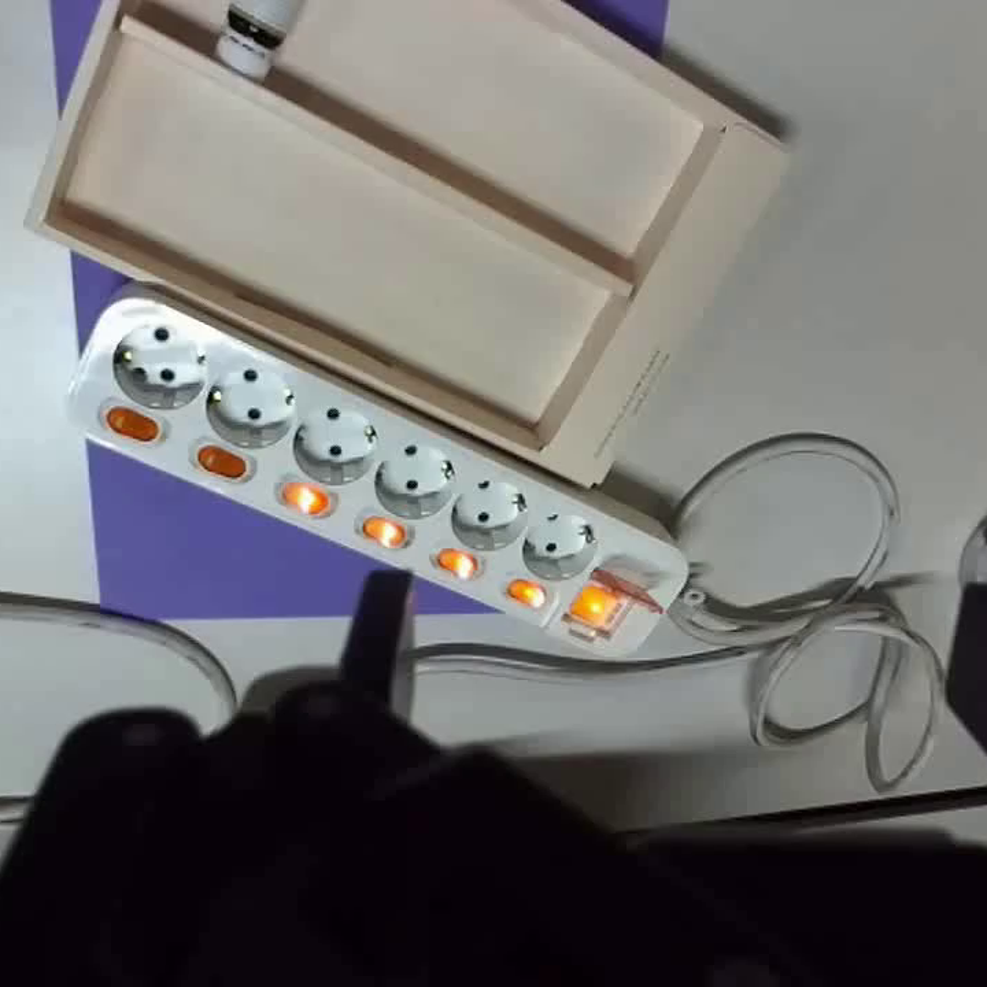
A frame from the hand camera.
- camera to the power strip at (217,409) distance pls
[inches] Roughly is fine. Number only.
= 18
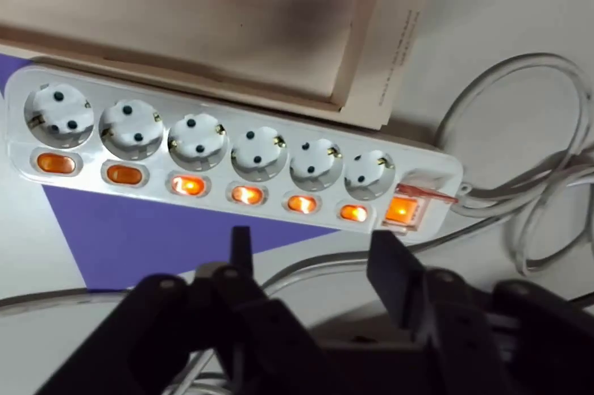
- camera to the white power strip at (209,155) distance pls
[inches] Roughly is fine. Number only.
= 11
